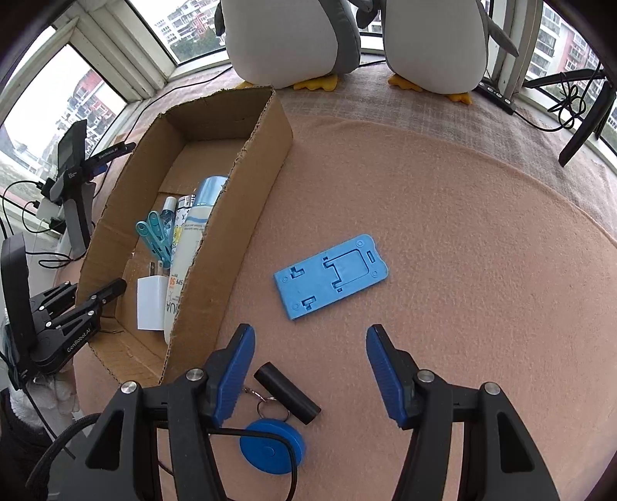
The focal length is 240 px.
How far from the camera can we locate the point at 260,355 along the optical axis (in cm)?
17.0

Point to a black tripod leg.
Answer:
[582,131]

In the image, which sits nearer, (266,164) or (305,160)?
(266,164)

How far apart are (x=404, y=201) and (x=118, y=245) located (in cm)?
29.8

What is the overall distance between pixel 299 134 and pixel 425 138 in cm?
12.6

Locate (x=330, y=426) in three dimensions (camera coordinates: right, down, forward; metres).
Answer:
(0.015, 0.116, 0.146)

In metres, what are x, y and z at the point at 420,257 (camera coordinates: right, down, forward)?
(0.081, -0.008, 0.163)

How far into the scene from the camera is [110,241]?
0.196 metres

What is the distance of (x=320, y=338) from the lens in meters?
0.164

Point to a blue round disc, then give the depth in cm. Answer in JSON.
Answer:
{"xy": [272, 445], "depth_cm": 13.6}

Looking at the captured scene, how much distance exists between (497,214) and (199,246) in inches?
9.03

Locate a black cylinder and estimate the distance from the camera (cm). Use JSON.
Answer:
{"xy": [287, 393], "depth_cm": 14.7}

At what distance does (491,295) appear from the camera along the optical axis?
0.467 ft

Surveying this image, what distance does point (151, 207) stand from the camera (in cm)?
24.0

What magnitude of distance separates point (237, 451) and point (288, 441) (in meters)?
0.061

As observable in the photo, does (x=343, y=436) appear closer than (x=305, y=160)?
Yes

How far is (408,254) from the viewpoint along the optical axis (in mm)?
165

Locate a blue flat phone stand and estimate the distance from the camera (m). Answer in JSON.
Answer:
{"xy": [332, 276], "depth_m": 0.168}

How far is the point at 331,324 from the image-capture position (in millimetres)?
165

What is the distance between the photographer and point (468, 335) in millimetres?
140

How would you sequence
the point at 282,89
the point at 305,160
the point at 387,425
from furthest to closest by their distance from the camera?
the point at 282,89, the point at 305,160, the point at 387,425
